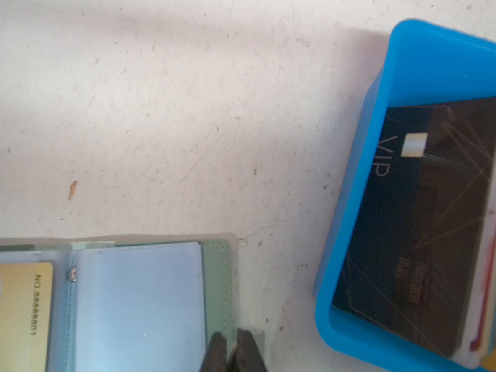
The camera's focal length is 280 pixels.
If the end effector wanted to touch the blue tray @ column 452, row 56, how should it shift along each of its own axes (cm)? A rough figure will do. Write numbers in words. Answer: Ten centimetres right, eight centimetres up, seven centimetres forward.
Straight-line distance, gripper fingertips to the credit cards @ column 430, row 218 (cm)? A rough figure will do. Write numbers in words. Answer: Nine centimetres.
